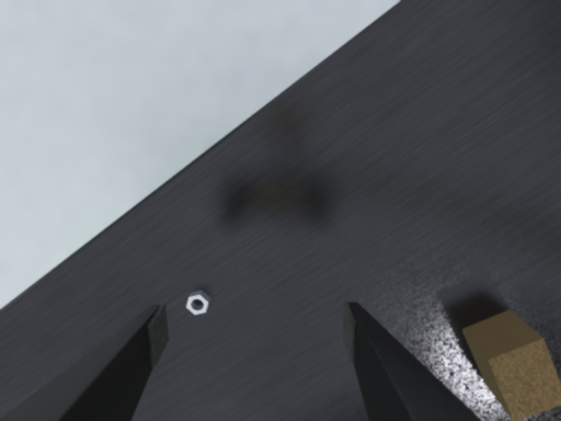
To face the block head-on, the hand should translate 0.15m right and 0.06m down.
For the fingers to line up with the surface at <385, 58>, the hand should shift 0.07m right.
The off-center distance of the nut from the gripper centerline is 0.04m left.
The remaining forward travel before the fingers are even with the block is 0.04m.
